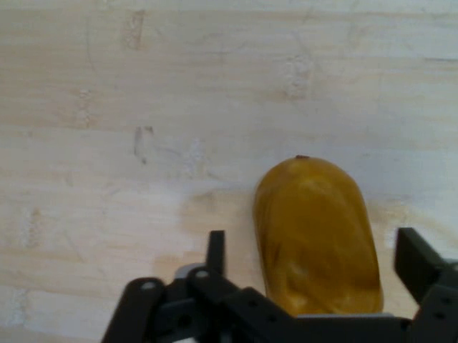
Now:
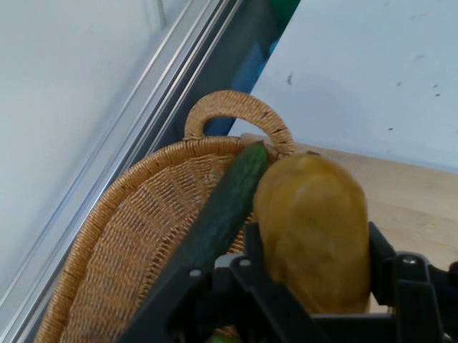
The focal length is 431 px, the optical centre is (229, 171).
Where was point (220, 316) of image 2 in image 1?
moved
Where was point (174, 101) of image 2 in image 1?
out of view
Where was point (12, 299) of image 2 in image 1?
out of view
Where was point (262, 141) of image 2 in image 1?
out of view
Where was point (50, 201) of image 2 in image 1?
out of view
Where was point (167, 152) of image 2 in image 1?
out of view
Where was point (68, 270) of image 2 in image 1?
out of view
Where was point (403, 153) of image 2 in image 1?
out of view
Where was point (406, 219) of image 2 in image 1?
out of view
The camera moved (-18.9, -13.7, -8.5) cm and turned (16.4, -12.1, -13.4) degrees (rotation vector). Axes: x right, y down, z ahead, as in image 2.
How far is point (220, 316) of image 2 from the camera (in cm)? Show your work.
Same point in image 1: it moved, so can't triangulate
Depth ≈ 13.5 cm
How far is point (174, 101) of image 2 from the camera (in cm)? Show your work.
Same point in image 1: out of view, so can't triangulate
Depth ≈ 60.6 cm
